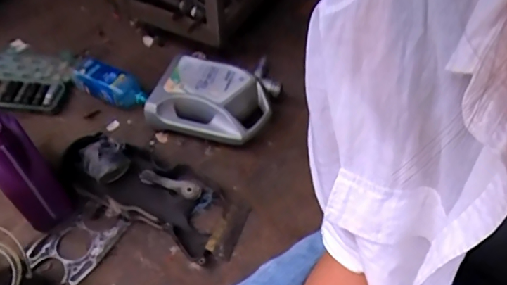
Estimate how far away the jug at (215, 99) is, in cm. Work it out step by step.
Edge pixels: (152, 90), (271, 114)
Real span ≈ 30.6 cm
Span in the image = √((271 − 152)² + (114 − 90)²) = 121 px
Focal length ≈ 440 px
Distance from the camera = focal length × real span ÷ span in the image = 440 × 30.6 ÷ 121 = 111.3 cm
